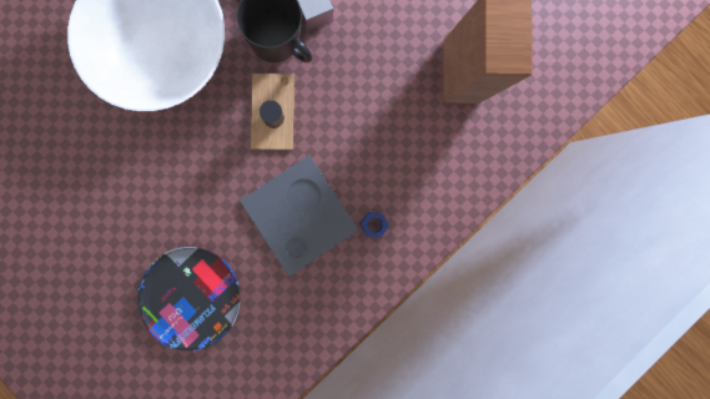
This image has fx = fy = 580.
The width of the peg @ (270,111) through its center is 2.9 cm.
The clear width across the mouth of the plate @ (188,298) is 13.3 cm.
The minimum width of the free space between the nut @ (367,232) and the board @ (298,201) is 0.6 cm.
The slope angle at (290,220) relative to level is 0 degrees.
